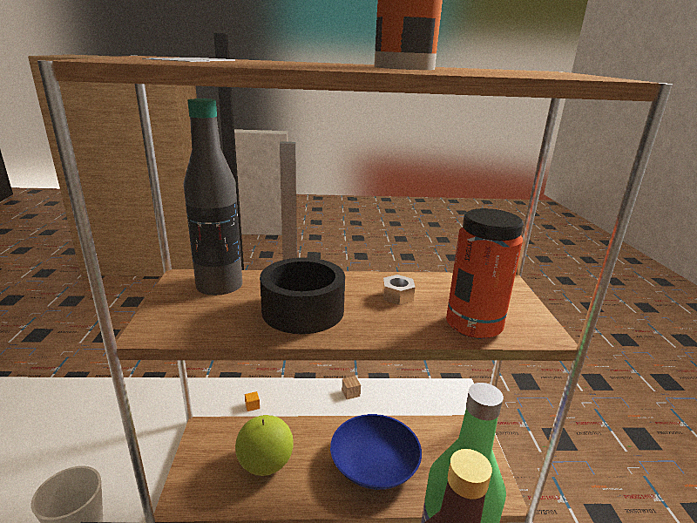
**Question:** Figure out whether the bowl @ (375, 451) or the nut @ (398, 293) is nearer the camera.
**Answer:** nut

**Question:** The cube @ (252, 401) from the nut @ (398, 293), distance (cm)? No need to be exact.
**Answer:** 37

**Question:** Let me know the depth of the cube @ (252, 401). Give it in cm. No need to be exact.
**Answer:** 78

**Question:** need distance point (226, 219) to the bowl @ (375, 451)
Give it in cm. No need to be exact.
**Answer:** 42

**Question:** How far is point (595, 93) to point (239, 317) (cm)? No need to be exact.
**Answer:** 42

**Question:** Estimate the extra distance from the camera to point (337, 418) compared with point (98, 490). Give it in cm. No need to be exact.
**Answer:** 21

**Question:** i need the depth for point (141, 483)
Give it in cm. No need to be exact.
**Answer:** 55

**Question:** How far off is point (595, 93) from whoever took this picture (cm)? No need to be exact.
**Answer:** 38

